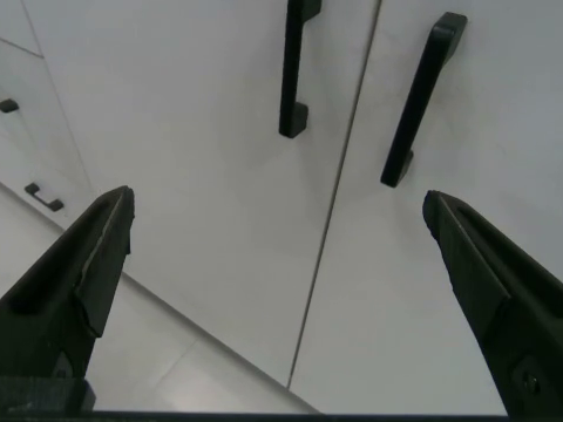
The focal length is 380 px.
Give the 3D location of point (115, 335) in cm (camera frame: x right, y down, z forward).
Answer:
(-34.1, 25.7, 76.5)

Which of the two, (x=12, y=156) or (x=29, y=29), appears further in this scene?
(x=12, y=156)

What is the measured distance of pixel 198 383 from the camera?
0.716m

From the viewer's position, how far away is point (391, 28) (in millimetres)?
229

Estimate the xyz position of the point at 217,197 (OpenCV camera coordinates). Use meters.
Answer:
(-0.071, -0.015, 0.422)

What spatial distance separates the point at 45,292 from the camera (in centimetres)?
7.8

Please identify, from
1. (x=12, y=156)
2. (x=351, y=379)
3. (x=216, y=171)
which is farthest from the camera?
(x=12, y=156)

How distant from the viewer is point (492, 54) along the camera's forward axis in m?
0.211

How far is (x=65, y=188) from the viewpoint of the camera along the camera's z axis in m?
0.667

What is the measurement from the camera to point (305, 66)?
0.272m

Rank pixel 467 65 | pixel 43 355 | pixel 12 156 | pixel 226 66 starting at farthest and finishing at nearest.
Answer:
pixel 12 156, pixel 226 66, pixel 467 65, pixel 43 355

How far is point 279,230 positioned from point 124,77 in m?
0.226

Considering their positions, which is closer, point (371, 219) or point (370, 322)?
point (371, 219)

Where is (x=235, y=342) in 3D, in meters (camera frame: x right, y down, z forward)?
(-0.079, 0.223, 0.645)

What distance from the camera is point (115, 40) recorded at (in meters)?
0.361

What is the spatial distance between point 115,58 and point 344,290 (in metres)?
0.332

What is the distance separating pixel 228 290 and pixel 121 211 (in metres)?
0.449

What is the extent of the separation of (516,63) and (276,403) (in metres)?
0.671

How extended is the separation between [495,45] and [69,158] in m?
0.581

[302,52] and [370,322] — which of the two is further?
[370,322]

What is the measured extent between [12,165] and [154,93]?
0.596 m

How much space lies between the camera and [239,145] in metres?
0.355

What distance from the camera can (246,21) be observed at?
0.274 m
